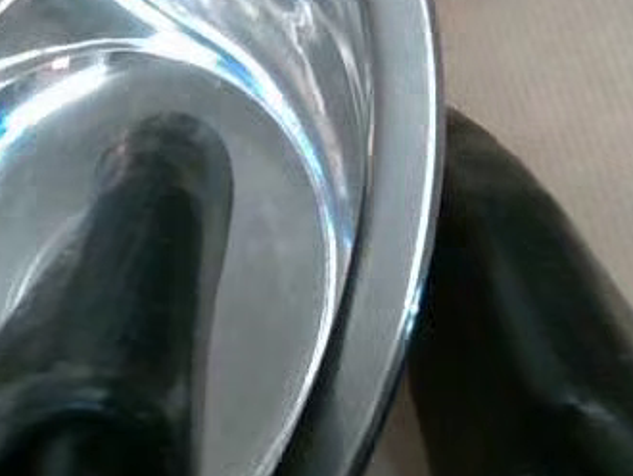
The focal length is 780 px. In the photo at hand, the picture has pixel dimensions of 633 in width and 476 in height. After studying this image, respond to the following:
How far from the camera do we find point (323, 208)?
112mm

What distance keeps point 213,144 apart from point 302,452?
40mm

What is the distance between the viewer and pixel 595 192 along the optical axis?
10.1 cm

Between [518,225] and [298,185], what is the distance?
45mm

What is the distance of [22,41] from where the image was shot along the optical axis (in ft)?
0.475

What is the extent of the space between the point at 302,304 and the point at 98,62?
0.209 ft

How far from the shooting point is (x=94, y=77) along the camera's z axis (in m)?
0.141

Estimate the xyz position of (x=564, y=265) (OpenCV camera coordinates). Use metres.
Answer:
(0.023, 0.003, 0.075)

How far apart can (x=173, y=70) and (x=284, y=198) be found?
34 millimetres

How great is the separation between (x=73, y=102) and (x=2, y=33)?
20 mm

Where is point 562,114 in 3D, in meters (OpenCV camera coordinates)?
(0.033, -0.017, 0.107)

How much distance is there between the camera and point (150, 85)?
0.444 feet

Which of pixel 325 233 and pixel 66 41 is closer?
pixel 325 233

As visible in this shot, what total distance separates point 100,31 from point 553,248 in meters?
0.096

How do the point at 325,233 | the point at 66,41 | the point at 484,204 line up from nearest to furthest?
1. the point at 484,204
2. the point at 325,233
3. the point at 66,41

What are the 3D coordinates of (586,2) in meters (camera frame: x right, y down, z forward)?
(0.038, -0.034, 0.113)

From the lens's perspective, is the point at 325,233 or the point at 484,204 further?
the point at 325,233

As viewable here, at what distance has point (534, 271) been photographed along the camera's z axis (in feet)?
0.233

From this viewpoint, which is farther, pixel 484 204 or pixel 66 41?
pixel 66 41

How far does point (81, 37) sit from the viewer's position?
0.141 m

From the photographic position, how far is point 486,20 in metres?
0.117

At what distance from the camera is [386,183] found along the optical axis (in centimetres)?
6.8

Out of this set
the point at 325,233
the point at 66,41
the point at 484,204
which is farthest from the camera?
the point at 66,41
